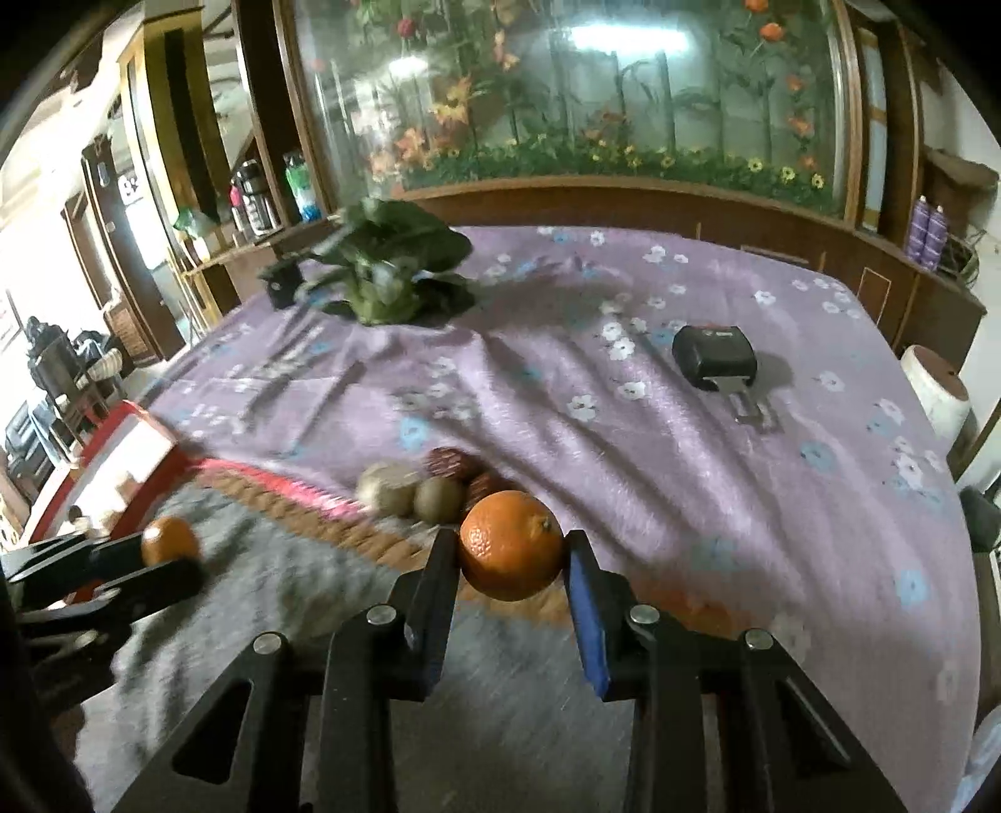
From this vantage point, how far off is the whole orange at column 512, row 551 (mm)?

104 mm.

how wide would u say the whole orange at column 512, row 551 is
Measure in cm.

3.0 cm.

